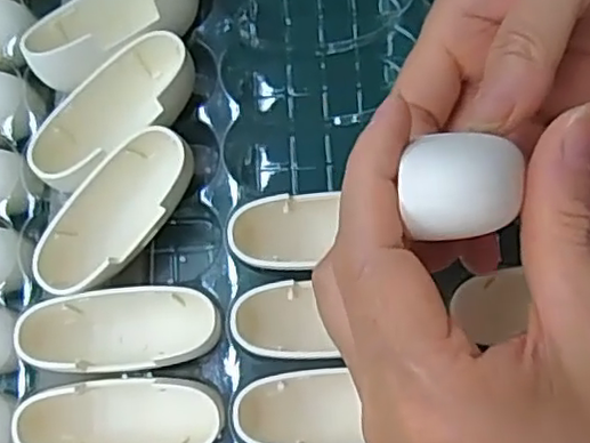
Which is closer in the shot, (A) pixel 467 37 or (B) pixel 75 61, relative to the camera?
(A) pixel 467 37

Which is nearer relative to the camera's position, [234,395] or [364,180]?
[364,180]

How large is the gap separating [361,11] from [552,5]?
10.6 centimetres

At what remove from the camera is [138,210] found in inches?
10.47

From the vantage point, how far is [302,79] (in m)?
0.29

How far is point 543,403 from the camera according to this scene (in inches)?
5.94

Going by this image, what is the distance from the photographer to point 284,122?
0.935ft

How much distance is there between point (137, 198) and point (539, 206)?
15.2 cm

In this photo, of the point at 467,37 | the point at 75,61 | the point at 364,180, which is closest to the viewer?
the point at 364,180

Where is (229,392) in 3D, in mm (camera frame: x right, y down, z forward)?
(-22, 57, 236)

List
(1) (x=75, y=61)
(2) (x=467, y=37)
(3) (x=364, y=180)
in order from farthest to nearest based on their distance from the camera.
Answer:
(1) (x=75, y=61), (2) (x=467, y=37), (3) (x=364, y=180)

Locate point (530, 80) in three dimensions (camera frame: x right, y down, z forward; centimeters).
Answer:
(6.6, -4.0, 19.8)

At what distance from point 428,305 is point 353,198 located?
3.0cm

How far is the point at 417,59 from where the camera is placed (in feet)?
0.74

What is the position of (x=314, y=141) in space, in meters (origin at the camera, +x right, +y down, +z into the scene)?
(0.008, -0.032, 0.281)

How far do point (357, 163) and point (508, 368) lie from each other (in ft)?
0.19

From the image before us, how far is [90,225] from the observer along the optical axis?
0.869 ft

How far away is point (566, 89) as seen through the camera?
0.743 feet

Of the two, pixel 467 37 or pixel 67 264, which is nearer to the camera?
pixel 467 37

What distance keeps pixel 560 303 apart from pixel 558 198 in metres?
0.03

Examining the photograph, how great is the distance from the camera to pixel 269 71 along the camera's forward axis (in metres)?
0.29

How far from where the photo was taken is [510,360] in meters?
0.15

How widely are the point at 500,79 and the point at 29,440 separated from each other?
0.20 m
